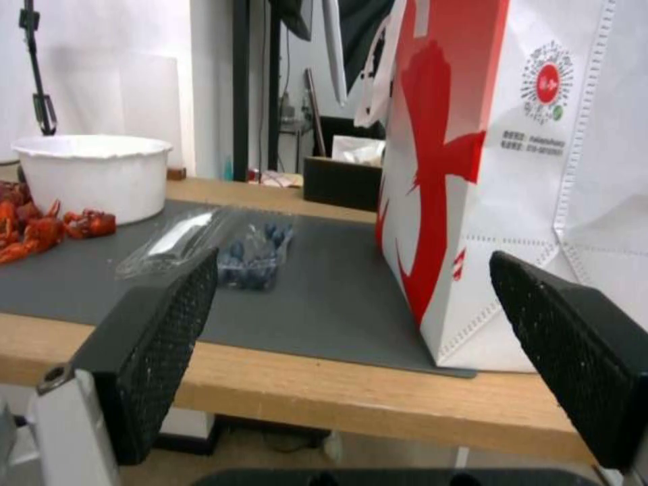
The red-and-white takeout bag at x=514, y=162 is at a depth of 24.8 cm.
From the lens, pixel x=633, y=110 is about 24.3 cm away.
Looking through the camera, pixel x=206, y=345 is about 29.6 cm away.
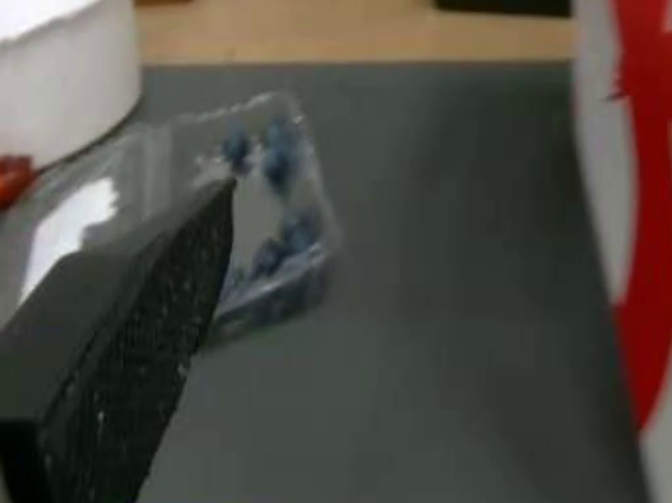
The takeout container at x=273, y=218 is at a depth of 42.6 cm.
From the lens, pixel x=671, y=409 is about 19.7 cm away.
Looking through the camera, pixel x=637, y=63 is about 20.3 cm away.
